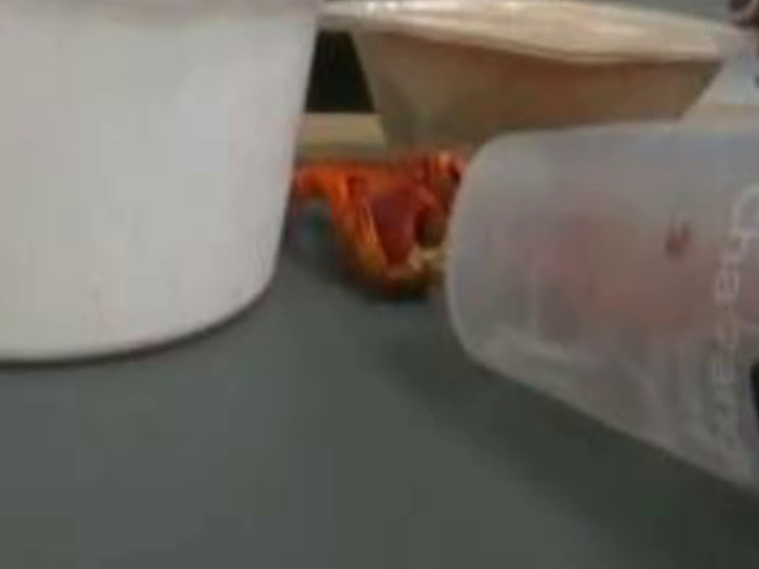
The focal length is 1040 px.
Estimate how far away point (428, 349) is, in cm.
34.9
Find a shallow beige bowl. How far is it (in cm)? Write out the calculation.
Location: (529, 52)
Opposite edges: (362, 71), (719, 71)
Size in pixels = 719 - 362 = 357 px
Physical size ≈ 16.6 cm
Distance = focal length × physical size / size in pixels = 1040 × 16.6 / 357 = 48.4 cm
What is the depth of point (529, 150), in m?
0.309
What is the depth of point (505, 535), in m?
0.254
